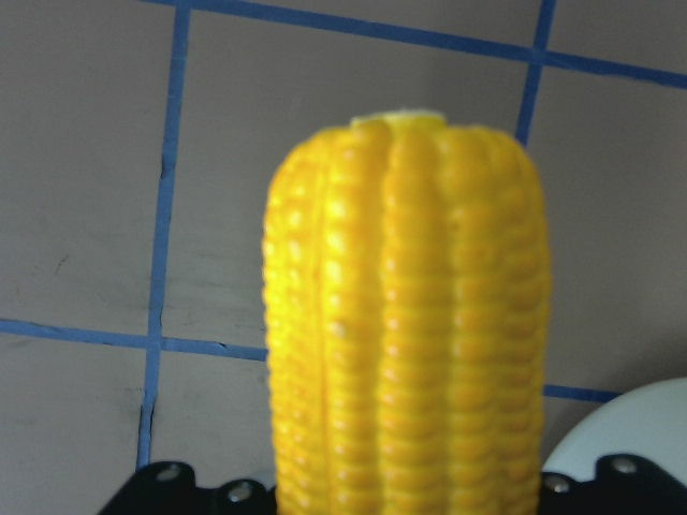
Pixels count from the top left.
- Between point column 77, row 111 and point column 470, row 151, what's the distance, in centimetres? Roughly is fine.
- 33 cm
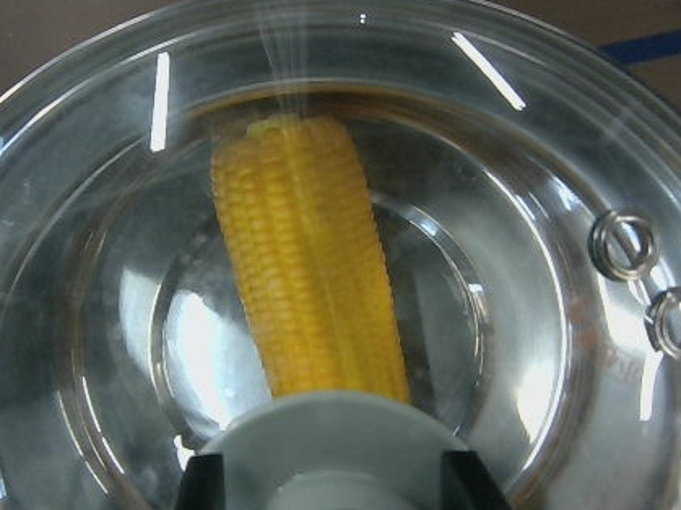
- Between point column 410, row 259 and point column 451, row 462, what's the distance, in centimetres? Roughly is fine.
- 15 cm
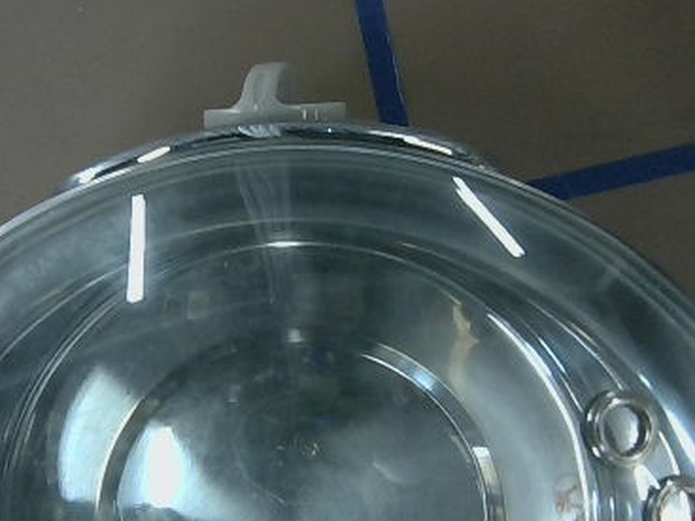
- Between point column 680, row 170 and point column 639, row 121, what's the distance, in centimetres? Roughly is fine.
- 2 cm
